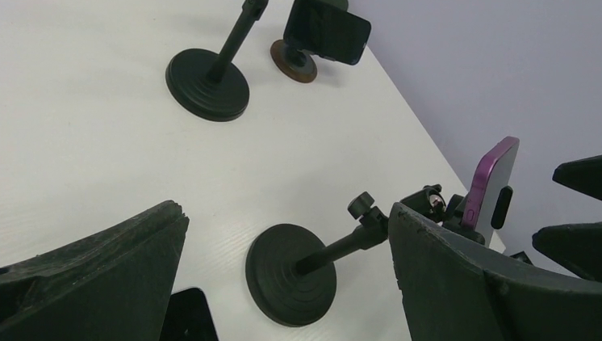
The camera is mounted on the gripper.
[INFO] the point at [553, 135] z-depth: 652 mm
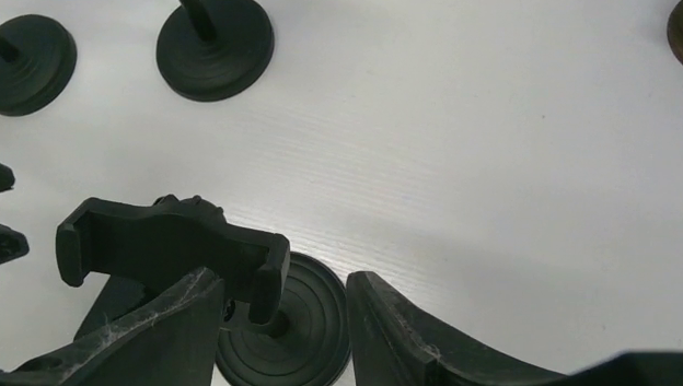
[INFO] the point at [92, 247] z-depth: 157 mm
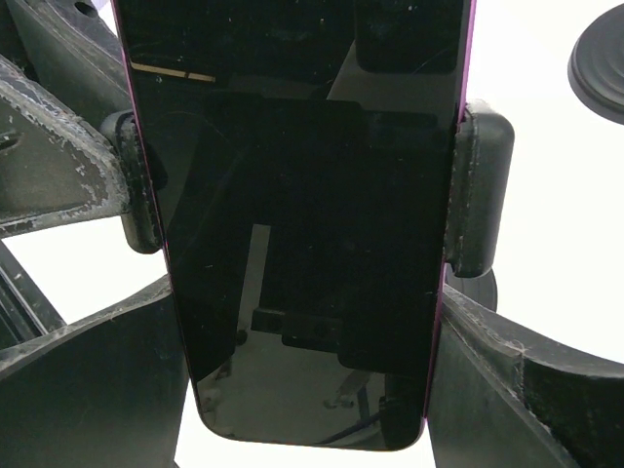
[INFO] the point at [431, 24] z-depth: 79 mm
